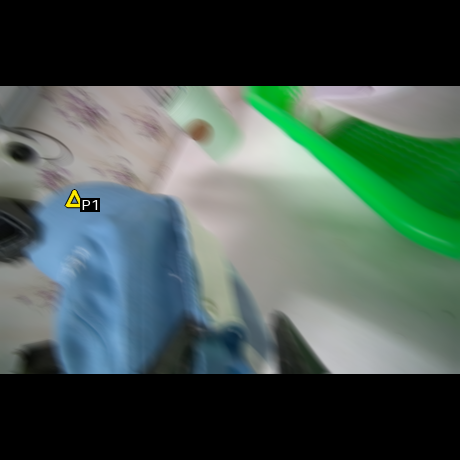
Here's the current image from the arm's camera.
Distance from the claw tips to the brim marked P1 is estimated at 21.3 centimeters.
